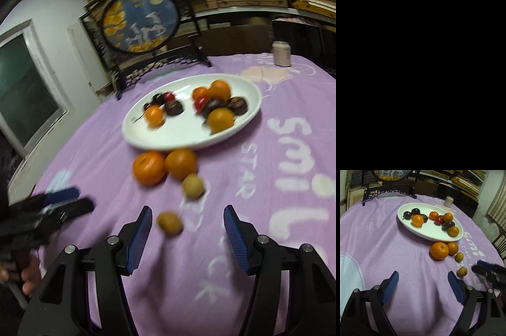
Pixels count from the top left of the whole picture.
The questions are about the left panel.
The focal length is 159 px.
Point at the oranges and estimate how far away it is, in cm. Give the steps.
Location: (181, 164)
Endpoints: (171, 174), (193, 151)
Size in the image = sqrt((193 - 171)^2 + (174 - 151)^2) = 32 px
True size ≈ 3.6 cm
Distance = focal length * true size / size in the image = 159 * 3.6 / 32 = 17.9 cm
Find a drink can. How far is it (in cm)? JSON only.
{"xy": [281, 54], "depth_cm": 35.0}
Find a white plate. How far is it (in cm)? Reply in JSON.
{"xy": [170, 134], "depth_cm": 25.4}
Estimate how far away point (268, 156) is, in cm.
18.1
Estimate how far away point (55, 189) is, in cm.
25.5
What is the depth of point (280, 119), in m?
0.217
